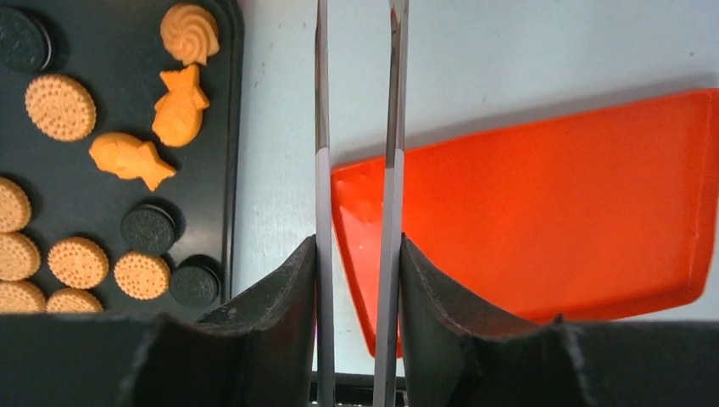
### Trimming a strip off just one side edge, which side, right or left, would you crop to cut out the dark cookie at (193, 280) but keep the orange cookie at (78, 263)?
1. right
2. left
1.

### Would choosing the orange cookie at (78, 263) be an error if the request was for whichever of the orange cookie at (78, 263) and the dark cookie at (193, 280) is further right in the image?
1. no
2. yes
2.

